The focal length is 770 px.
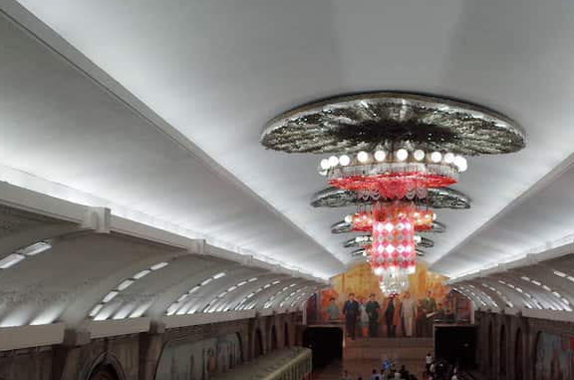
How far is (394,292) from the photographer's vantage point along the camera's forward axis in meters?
15.8

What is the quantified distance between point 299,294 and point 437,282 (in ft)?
24.2

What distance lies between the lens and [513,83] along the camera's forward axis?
22.9 feet

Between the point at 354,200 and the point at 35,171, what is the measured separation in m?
6.06

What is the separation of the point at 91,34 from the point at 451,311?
3735cm

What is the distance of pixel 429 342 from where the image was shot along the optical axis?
135 ft

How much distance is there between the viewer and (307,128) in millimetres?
8758

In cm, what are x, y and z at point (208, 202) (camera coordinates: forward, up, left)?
(1090, -18, 104)

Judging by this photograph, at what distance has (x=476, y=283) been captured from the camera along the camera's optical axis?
2766 cm

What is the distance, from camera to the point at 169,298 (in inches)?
620

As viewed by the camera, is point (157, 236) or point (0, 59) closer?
point (0, 59)

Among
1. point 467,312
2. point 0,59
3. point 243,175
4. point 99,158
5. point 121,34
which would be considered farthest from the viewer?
point 467,312

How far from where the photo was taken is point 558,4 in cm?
525

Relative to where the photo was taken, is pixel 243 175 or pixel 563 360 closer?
pixel 243 175

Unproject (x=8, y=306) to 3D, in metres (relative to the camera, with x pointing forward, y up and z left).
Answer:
(9.69, -1.38, 3.23)

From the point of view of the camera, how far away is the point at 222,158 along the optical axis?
1003 cm

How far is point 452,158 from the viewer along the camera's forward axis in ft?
29.3

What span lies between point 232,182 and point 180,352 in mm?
10608

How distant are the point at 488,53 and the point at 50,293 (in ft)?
22.0

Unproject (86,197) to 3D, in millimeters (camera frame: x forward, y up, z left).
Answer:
(8651, -85, 2106)

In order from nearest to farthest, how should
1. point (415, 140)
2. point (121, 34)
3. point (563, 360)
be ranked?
point (121, 34) < point (415, 140) < point (563, 360)

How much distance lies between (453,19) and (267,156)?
4837 mm
